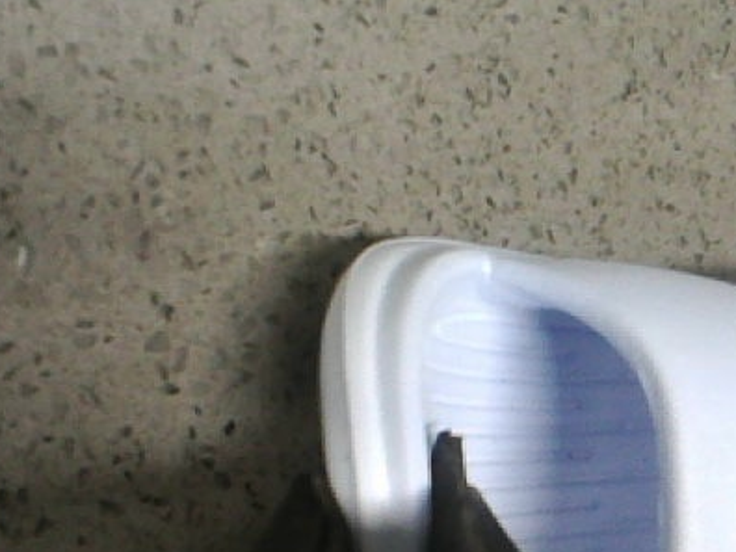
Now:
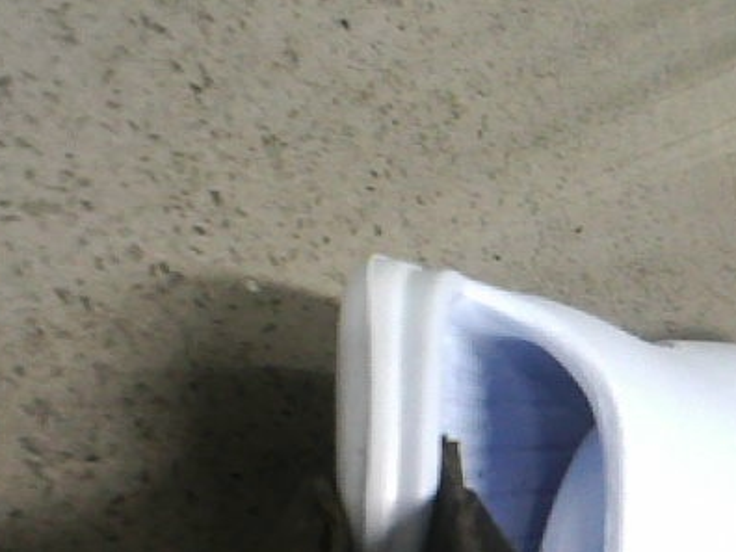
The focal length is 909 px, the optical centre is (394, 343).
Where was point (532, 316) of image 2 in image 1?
moved
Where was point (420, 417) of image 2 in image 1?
moved
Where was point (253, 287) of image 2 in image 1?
out of view
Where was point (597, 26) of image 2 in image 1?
out of view
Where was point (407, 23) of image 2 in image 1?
out of view
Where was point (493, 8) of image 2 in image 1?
out of view
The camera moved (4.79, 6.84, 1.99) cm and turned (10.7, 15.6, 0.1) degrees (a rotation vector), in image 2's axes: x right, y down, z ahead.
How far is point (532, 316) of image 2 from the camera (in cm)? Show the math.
Same point in image 1: it moved, so can't triangulate
Depth by eye ≈ 15.8 cm
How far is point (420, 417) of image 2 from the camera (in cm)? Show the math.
Same point in image 1: it moved, so can't triangulate
Depth by eye ≈ 12.3 cm
